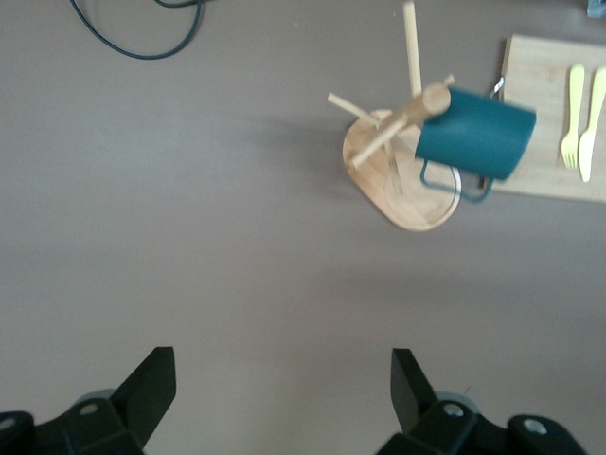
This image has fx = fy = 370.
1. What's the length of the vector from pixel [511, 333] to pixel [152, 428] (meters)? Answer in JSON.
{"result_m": 0.670}
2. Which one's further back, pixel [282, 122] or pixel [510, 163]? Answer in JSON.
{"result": "pixel [282, 122]"}
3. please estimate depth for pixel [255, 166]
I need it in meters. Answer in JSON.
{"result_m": 0.593}
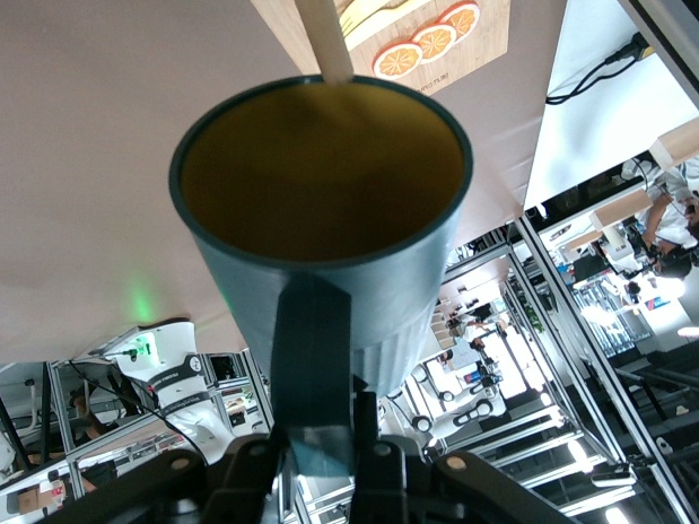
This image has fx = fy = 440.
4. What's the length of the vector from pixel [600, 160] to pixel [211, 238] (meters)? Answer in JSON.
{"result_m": 1.509}
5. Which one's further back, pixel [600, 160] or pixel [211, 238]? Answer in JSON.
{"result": "pixel [600, 160]"}
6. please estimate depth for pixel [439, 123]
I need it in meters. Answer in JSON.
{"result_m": 0.121}
